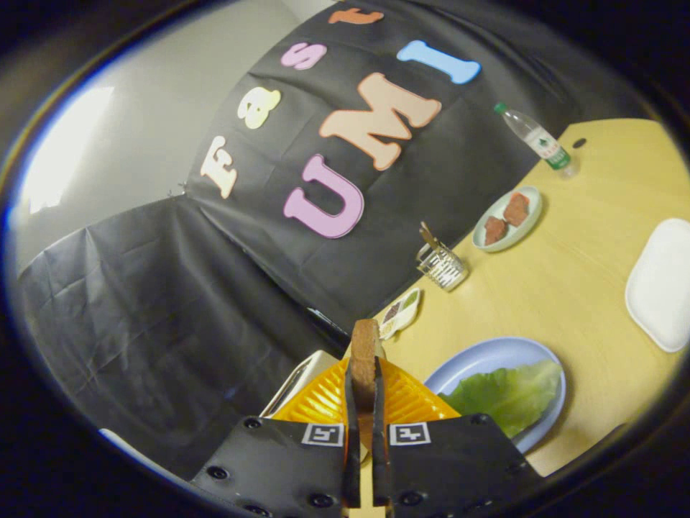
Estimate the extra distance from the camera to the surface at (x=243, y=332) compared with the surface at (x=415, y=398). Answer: about 71.0 centimeters
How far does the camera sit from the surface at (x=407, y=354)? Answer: about 43.0 centimeters
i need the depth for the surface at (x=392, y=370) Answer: about 11.5 centimeters
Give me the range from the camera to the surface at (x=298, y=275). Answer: about 106.0 centimeters
